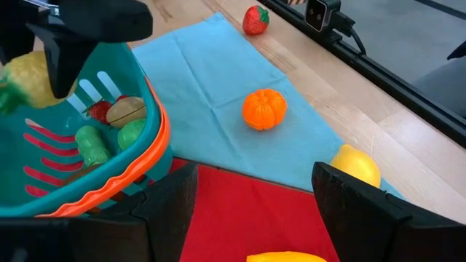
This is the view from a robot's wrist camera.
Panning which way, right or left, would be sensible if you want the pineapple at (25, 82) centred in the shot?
left
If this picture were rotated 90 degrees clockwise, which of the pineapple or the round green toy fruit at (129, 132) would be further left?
the round green toy fruit
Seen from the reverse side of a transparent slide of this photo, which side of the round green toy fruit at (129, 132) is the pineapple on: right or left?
right
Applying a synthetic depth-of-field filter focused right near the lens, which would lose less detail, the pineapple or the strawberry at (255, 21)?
the pineapple
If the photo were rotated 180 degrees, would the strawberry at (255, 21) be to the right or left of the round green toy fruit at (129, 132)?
left
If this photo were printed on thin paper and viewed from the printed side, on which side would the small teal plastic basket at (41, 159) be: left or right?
left
